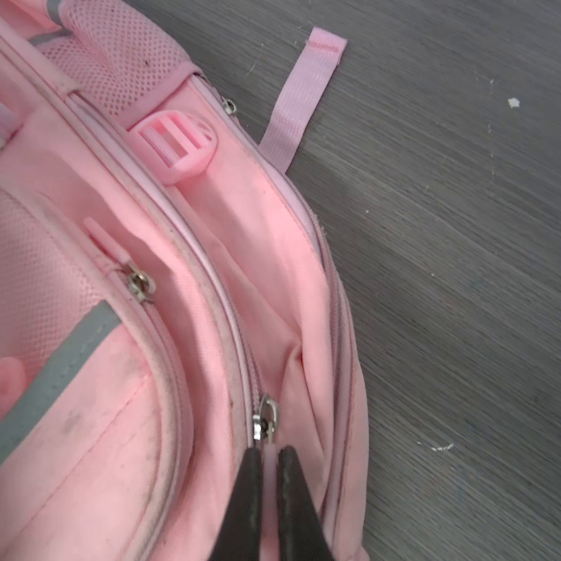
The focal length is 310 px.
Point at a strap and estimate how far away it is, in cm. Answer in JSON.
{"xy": [318, 61], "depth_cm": 22.9}
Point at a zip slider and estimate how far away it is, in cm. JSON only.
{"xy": [140, 285], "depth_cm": 11.6}
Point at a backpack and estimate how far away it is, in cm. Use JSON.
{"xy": [97, 328], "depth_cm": 11.1}
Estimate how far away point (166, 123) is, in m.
0.169
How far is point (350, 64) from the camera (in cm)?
22.7
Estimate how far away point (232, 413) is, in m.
0.105
